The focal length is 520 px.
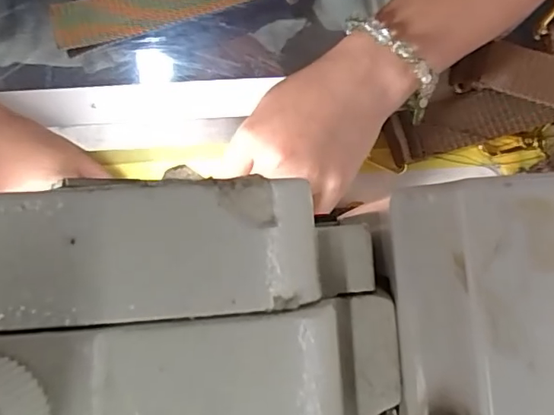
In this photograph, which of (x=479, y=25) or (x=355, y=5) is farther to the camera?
(x=355, y=5)

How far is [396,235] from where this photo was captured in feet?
0.299

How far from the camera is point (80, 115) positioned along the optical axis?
0.337 metres

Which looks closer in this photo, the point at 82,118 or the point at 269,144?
the point at 269,144

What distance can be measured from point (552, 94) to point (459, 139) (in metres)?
0.063

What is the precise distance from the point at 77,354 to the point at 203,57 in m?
0.299

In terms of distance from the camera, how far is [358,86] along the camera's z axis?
285 millimetres

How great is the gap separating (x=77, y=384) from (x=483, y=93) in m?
0.314

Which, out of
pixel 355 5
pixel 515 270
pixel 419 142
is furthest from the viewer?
pixel 355 5

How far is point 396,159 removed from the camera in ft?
1.064

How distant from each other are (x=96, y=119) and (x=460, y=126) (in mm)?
237

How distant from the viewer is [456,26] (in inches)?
10.97

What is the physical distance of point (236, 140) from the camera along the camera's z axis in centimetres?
28.6

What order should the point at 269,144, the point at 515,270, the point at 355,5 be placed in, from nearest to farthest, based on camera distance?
the point at 515,270 → the point at 269,144 → the point at 355,5

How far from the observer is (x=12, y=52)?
48.3 cm

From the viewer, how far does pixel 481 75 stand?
318 mm

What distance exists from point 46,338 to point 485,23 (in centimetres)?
29.4

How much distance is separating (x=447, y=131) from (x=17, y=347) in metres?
0.294

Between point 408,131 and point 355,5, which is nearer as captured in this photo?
point 408,131

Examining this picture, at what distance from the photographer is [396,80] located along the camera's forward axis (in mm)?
285

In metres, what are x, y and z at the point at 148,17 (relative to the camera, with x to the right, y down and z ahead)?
(-0.088, -0.132, 0.347)

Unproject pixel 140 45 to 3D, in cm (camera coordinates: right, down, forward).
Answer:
(-9.3, -11.2, 34.8)

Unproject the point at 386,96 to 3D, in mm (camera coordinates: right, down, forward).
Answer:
(62, -64, 286)
